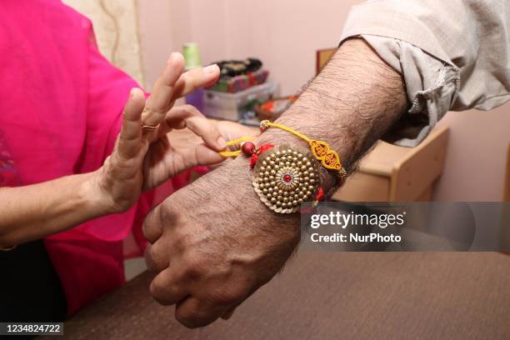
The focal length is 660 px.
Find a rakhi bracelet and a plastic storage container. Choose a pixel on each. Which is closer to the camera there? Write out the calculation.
Rakhi bracelet: at (287, 171), depth: about 44.5 cm
Plastic storage container: at (238, 103), depth: about 140.4 cm
Compare the depths: 44.5 < 140.4
Closer to the camera: rakhi bracelet
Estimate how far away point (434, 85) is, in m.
0.483
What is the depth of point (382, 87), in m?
0.479
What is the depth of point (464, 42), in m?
0.497
